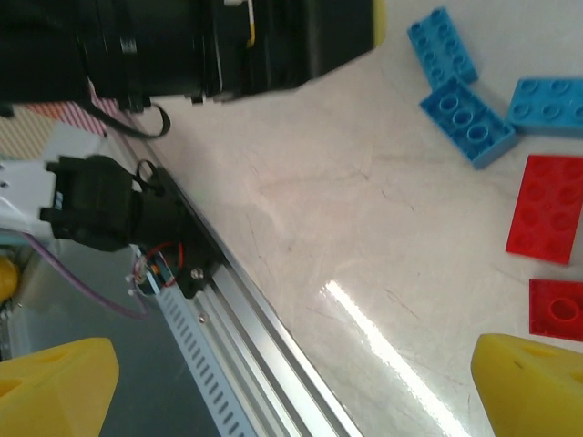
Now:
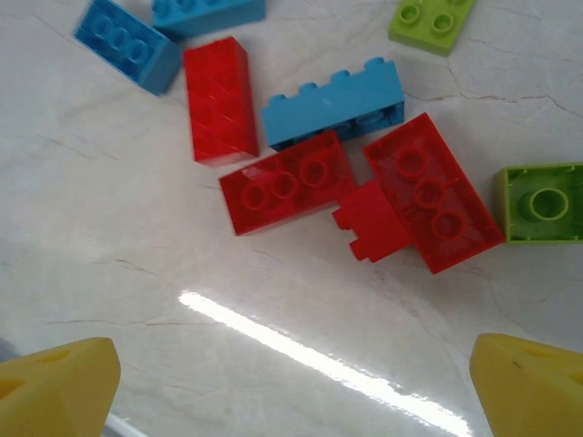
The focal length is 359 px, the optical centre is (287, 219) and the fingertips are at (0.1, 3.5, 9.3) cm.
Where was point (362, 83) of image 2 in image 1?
out of view
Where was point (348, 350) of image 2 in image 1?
out of view
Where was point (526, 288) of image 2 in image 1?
out of view
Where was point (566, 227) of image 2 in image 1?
out of view
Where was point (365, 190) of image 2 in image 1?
out of view
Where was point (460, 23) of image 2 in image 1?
out of view
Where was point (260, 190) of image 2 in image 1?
[570, 307]
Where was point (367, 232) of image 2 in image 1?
out of view
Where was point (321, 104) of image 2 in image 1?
out of view
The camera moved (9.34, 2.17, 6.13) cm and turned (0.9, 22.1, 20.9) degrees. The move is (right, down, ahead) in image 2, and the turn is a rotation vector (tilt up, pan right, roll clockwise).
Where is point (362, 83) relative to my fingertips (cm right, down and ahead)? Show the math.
In image 1: out of view, so can't triangulate
Depth ≈ 15.6 cm
Right of the camera = (x − centre x) × depth / focal length = (362 − 287) × 15.6 / 359 = 3.3 cm
Down from the camera = (y − centre y) × depth / focal length = (83 − 219) × 15.6 / 359 = -5.9 cm
Offset = (right, down, depth) − fingertips = (3.3, -5.9, 15.6) − (0.1, 3.5, 9.3) = (3.2, -9.4, 6.3) cm
Between the fingers? no
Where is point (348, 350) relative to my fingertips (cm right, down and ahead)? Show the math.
In image 1: out of view, so can't triangulate
Depth ≈ 18.4 cm
Right of the camera = (x − centre x) × depth / focal length = (348 − 287) × 18.4 / 359 = 3.1 cm
Down from the camera = (y − centre y) × depth / focal length = (350 − 219) × 18.4 / 359 = 6.7 cm
Offset = (right, down, depth) − fingertips = (3.1, 6.7, 18.4) − (0.1, 3.5, 9.3) = (3.0, 3.2, 9.1) cm
Between the fingers? no
